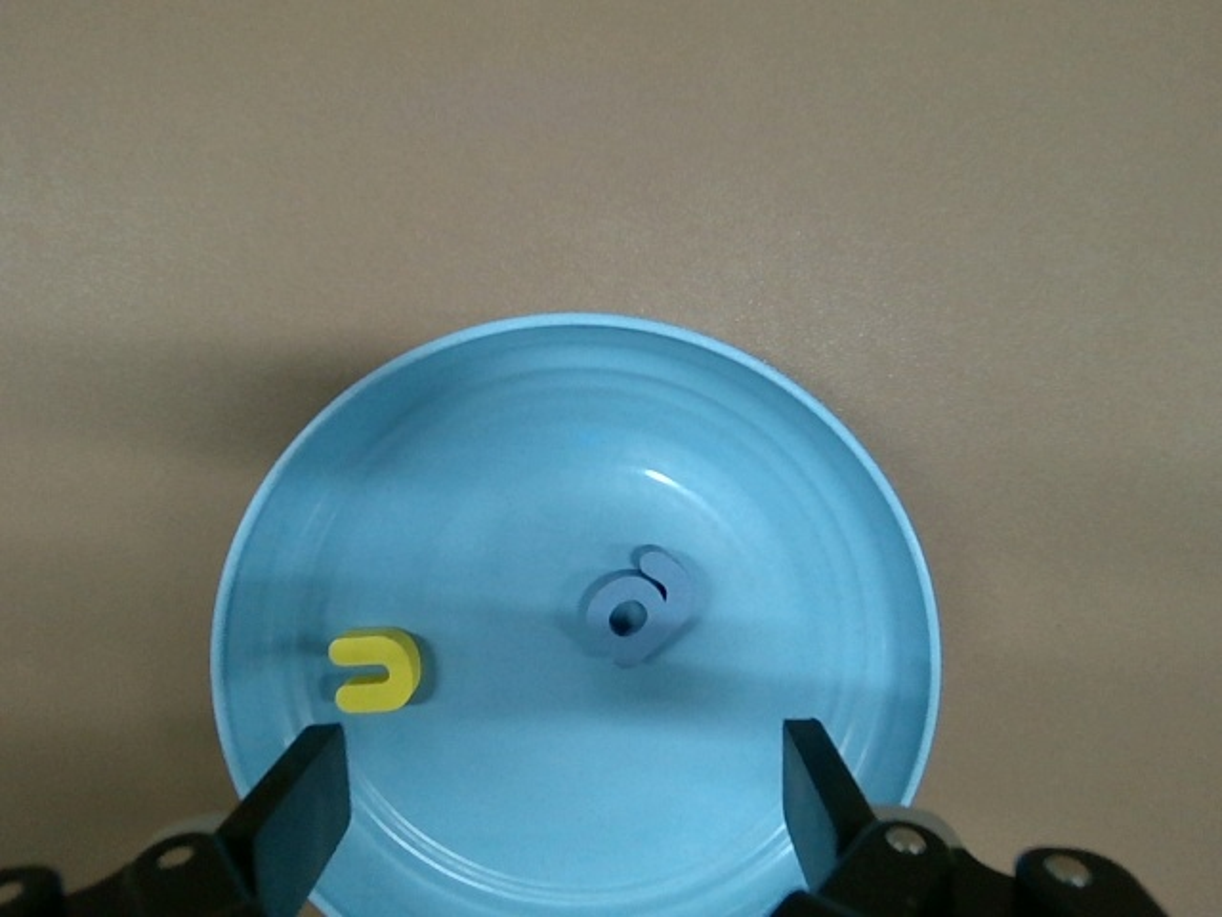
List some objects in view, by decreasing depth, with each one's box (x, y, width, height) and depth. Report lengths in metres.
blue number 6: [586, 546, 107, 121]; 0.216 m
light blue plate: [212, 315, 727, 602]; 0.211 m

